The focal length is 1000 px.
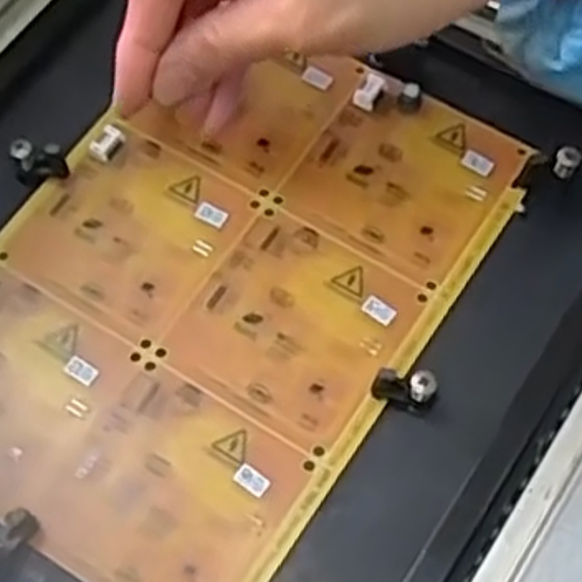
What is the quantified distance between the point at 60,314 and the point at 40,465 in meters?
0.05

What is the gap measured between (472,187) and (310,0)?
3.90 inches

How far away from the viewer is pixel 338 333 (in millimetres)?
333

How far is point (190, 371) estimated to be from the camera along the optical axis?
0.32 metres

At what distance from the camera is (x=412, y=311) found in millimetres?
339

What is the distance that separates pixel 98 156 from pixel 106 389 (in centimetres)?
9.1

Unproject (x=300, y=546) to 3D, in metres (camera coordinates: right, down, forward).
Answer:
(0.003, 0.077, 0.298)

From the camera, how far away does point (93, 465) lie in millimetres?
306

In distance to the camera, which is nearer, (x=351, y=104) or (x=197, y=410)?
(x=197, y=410)

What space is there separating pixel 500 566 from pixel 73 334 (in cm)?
15.2

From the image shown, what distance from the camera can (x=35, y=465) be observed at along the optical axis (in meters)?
0.31

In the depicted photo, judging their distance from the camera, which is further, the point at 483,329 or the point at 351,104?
the point at 351,104

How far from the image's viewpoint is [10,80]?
0.37m

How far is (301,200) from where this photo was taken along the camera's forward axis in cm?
35.6

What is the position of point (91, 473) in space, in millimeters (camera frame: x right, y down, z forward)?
(-62, 56, 304)

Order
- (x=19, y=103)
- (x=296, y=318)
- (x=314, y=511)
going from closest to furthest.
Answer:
(x=314, y=511)
(x=296, y=318)
(x=19, y=103)

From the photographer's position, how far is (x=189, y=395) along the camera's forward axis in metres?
0.32

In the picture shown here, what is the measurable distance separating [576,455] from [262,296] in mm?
111

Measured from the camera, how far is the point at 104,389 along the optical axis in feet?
1.04

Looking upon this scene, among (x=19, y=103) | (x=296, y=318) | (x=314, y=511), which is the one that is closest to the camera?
(x=314, y=511)

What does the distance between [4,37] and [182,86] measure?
9.6cm

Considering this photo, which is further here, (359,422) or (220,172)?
(220,172)

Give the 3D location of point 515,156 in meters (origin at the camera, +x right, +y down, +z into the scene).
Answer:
(0.079, -0.047, 0.367)
